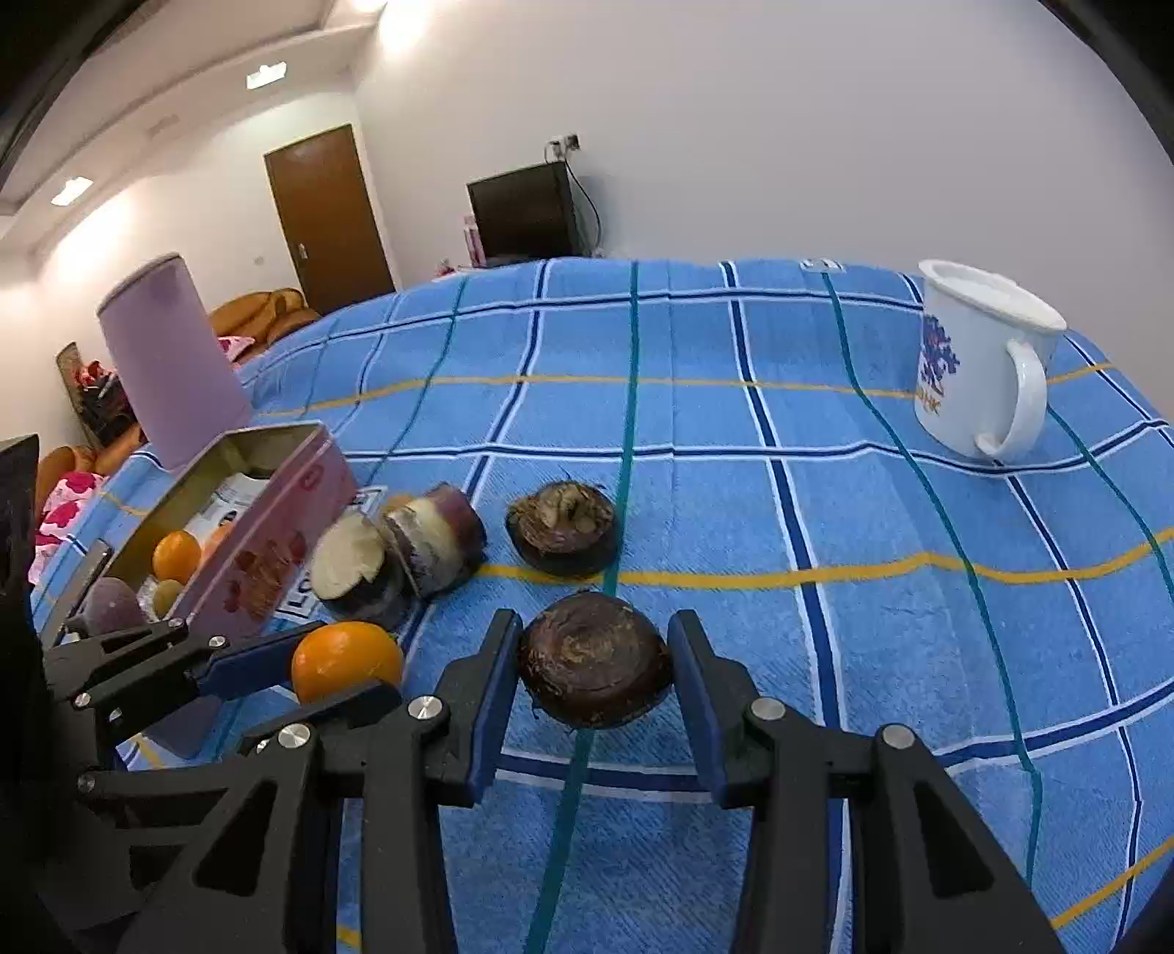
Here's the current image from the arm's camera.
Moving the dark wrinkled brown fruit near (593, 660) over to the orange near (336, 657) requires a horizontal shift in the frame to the left.
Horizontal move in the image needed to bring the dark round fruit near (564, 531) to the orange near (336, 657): left.
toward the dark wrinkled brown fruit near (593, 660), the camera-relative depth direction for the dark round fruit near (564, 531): closer
